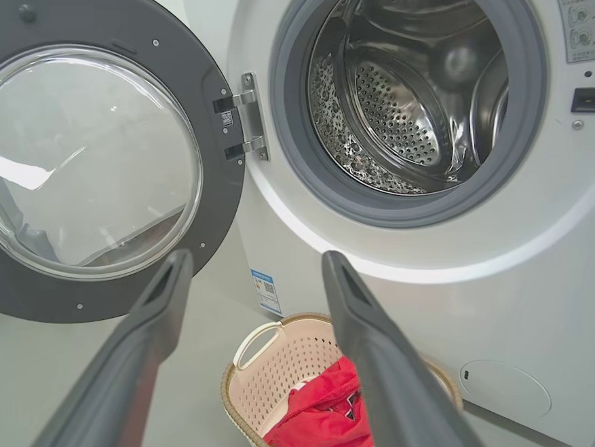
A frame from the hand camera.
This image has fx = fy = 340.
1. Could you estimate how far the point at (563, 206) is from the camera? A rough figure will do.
roughly 35 cm
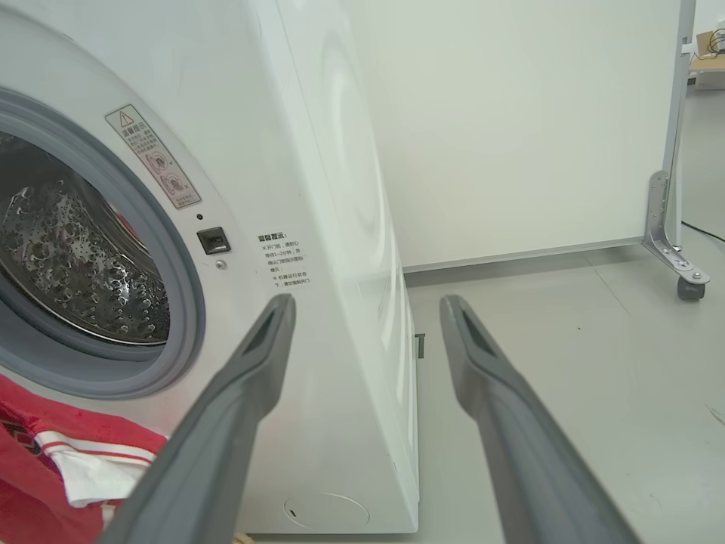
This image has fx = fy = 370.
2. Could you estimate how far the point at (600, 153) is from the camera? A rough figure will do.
roughly 76 cm
